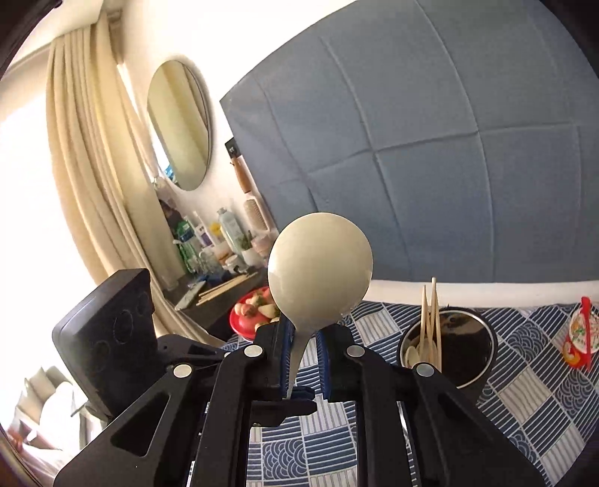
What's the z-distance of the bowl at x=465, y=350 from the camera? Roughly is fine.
approx. 19 cm
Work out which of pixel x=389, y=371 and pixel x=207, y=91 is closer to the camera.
pixel x=389, y=371
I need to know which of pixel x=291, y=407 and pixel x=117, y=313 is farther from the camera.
pixel x=291, y=407
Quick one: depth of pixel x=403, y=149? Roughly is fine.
approx. 35 cm
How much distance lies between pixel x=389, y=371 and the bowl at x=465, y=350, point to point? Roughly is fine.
approx. 21 cm
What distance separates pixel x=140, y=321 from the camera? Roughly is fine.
approx. 12 cm
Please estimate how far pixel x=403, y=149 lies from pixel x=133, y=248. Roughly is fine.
approx. 106 cm
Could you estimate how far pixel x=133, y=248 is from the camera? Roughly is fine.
approx. 84 cm
